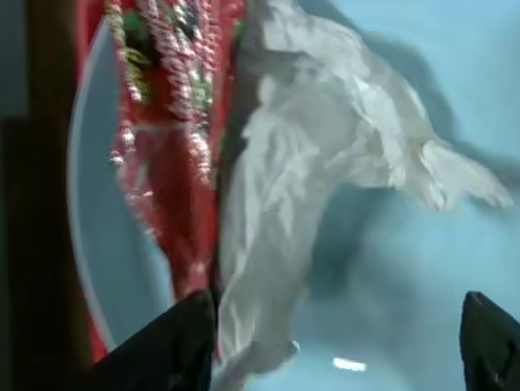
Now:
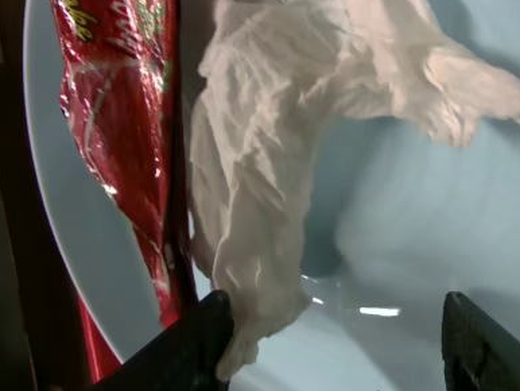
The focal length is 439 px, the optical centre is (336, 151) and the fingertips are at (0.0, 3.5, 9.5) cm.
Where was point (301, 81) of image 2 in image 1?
[325, 151]
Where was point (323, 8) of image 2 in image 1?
[347, 100]
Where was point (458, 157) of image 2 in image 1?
[441, 224]
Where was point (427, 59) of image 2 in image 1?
[422, 149]
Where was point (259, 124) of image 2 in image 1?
[289, 180]
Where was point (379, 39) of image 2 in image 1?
[388, 130]
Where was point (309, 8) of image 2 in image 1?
[335, 98]
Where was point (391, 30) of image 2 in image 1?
[398, 125]
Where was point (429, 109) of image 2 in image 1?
[421, 186]
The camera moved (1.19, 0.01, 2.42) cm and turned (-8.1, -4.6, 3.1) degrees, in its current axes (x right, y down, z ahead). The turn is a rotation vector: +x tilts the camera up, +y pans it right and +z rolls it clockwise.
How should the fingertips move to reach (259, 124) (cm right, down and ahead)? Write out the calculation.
Match in image 1: (289, 180)
Lens distortion: small
Without the rotation = (289, 180) rotated by (8.1, 4.6, -3.1) degrees = (324, 119)
Disparity in x = 324 - 259 = 65 px
Pixels from centre = 324 - 336 = -12 px
Depth = (focal length * move right - pixels from centre * move ahead) / disparity = (439 * 1.19 - (-12) * 2.42) / 65 = (522.41 - (-29.04)) / 65 = 551.45 / 65 = 8.5 cm
Right of the camera = (x - centre x) * depth / focal length = (259 - 336) * 8.5 / 439 = -1.5 cm
Down from the camera = (y - centre y) * depth / focal length = (124 - 151) * 8.5 / 439 = -0.5 cm
From the fingertips = (right, down, depth) - fingertips = (-1.5, -0.5, 8.5) - (0.0, 3.5, 9.5) = (-1.5, -4.0, -1.0) cm
Between the fingers? no
